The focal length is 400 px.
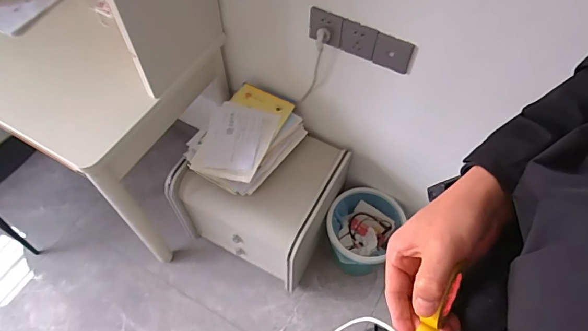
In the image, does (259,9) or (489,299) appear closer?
(489,299)

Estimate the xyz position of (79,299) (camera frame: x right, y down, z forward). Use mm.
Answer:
(-767, 478, 1413)

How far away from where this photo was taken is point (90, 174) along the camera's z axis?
918 millimetres

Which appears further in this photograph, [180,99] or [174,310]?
[174,310]

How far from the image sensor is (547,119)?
1.263 ft

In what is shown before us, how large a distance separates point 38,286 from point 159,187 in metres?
0.542

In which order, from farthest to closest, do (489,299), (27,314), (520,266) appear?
(27,314), (489,299), (520,266)

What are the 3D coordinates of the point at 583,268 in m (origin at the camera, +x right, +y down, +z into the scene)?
(0.153, 0.054, 0.209)

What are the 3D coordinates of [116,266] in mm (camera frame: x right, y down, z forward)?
(-654, 371, 1460)

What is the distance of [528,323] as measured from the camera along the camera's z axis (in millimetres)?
243

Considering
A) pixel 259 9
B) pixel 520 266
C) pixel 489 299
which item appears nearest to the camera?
pixel 520 266

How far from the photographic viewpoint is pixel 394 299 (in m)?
0.370

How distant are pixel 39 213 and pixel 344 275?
1.227m

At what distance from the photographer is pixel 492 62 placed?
0.770 m

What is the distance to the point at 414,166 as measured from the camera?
118.9 centimetres

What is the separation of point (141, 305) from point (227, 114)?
77.4cm

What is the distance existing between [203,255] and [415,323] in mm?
1221

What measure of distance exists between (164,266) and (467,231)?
1.327 metres

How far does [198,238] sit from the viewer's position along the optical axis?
1.470 m

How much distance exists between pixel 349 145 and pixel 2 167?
1.031m

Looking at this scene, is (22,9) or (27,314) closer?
(22,9)

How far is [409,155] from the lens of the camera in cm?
117.3

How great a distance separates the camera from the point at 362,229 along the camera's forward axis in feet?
4.686
